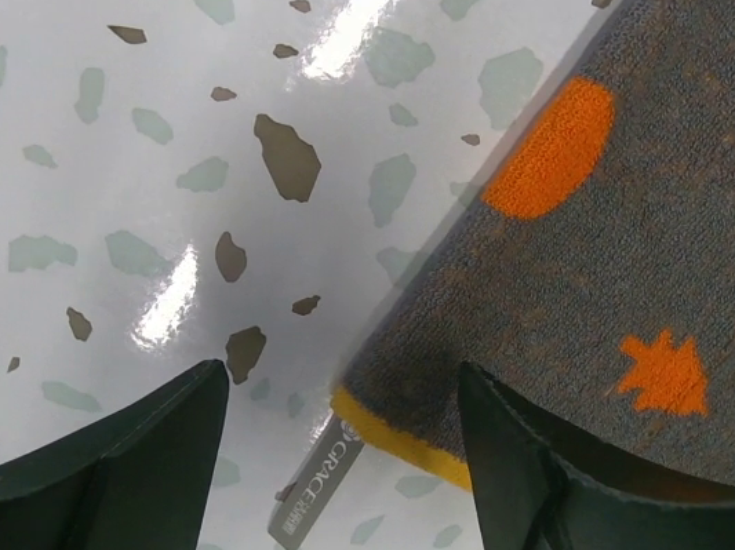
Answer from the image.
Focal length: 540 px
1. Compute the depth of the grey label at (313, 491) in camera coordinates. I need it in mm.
Somewhere near 176 mm.
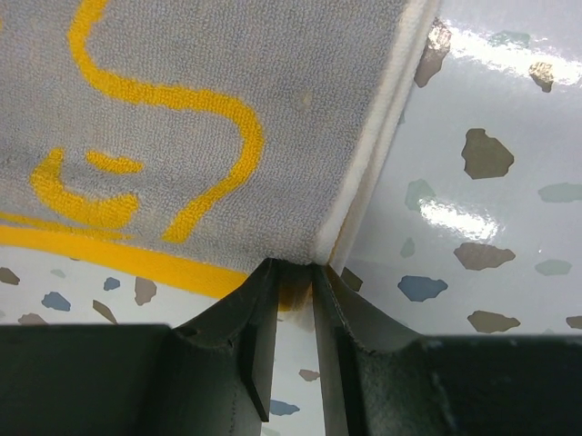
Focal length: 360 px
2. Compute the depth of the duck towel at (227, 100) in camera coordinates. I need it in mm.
Somewhere near 130 mm.
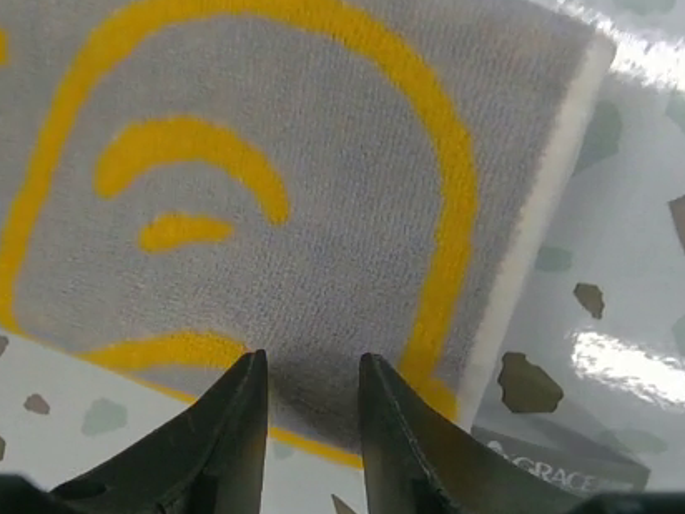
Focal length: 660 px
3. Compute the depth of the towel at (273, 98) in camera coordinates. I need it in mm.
Somewhere near 151 mm.
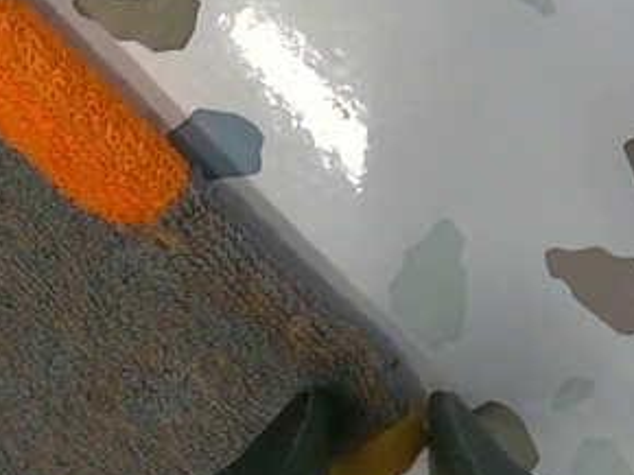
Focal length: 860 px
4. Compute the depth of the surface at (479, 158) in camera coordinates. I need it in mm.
Somewhere near 128 mm.
